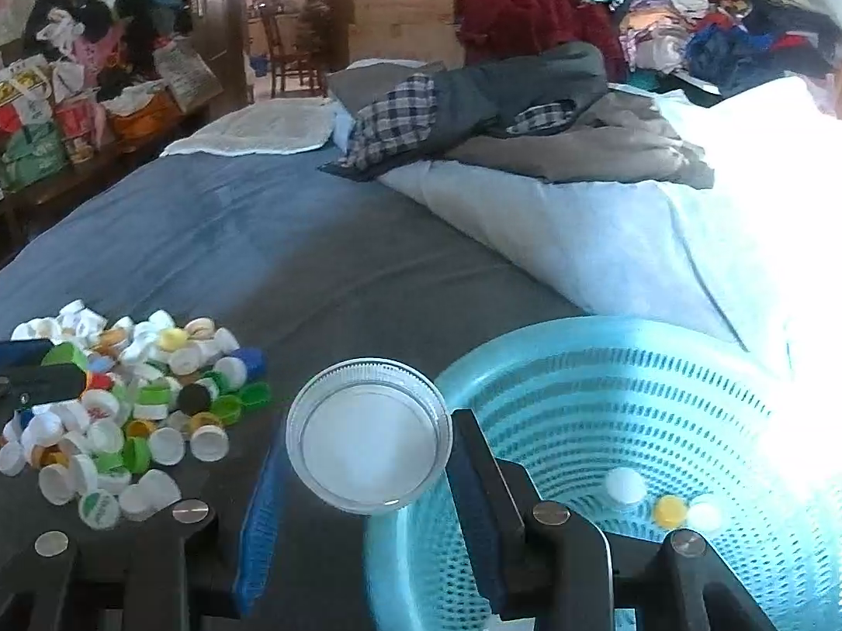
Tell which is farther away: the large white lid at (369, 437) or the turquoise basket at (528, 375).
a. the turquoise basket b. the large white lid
a
